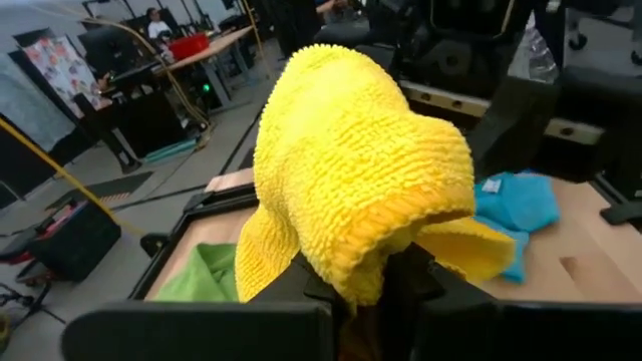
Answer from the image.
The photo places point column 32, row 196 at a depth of 3.95 m.
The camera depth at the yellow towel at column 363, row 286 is 0.07 m.
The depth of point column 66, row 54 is 3.75 m.
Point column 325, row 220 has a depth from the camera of 0.07 m.
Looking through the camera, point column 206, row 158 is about 3.56 m away.
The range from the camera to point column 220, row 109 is 5.06 m.
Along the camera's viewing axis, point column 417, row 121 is 0.08 m out.
